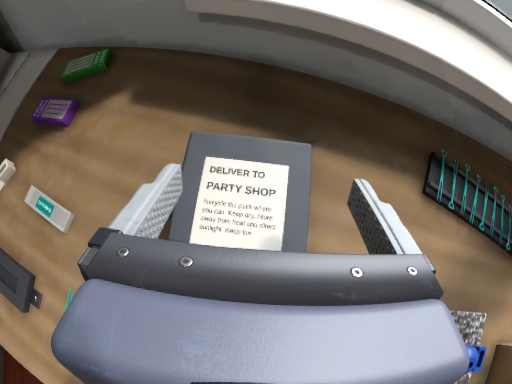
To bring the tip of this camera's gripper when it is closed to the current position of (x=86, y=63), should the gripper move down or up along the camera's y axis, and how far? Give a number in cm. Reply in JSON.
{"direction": "up", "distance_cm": 22.6}

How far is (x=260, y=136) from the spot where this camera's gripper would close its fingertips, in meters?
0.174

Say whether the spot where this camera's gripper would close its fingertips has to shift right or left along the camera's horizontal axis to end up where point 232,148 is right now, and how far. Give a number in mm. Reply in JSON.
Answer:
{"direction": "left", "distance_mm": 29}

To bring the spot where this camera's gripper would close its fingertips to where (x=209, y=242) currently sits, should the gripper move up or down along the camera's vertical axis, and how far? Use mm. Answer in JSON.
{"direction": "down", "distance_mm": 47}

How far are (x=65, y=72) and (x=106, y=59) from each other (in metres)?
0.091

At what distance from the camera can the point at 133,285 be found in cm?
6.2

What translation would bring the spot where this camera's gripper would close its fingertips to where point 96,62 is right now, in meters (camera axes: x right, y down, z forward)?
(-0.286, -0.222, 0.187)

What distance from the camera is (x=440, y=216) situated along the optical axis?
296mm

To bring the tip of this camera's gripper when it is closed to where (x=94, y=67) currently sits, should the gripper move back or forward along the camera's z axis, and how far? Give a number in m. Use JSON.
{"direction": "forward", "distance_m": 0.186}

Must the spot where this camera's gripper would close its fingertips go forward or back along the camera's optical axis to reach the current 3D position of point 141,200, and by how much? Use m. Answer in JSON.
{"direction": "back", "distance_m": 0.046}

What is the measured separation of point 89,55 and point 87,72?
0.129 ft

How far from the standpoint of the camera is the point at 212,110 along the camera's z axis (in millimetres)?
336

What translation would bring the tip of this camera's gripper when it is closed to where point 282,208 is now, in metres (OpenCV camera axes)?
(0.015, 0.019, 0.054)

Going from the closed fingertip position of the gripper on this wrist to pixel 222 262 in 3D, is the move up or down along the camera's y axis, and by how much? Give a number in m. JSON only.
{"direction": "down", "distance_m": 0.025}

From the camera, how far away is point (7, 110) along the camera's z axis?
1.139ft

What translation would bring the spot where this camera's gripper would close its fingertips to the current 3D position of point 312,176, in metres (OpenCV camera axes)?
(0.062, -0.014, 0.145)

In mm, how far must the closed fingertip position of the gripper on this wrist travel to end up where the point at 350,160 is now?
196

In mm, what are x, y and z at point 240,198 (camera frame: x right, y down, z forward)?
(-13, 6, 219)

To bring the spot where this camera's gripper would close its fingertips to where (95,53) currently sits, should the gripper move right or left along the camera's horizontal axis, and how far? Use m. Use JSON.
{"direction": "left", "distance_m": 0.301}

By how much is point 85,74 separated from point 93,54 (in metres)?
0.041
